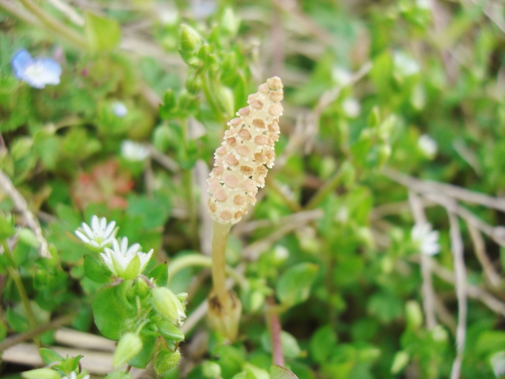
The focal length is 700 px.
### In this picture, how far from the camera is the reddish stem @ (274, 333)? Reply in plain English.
The reddish stem @ (274, 333) has a depth from the camera of 4.5 in.

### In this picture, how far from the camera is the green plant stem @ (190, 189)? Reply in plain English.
The green plant stem @ (190, 189) has a depth from the camera of 4.9 in.

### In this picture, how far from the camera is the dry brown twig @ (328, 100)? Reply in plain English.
The dry brown twig @ (328, 100) has a depth from the camera of 5.5 in.

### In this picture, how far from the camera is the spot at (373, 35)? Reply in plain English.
The spot at (373, 35) has a depth from the camera of 6.7 in.

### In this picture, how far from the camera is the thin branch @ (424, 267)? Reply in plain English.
The thin branch @ (424, 267) has a depth from the camera of 5.2 in.

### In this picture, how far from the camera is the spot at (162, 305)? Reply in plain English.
The spot at (162, 305) has a depth from the camera of 3.6 in.

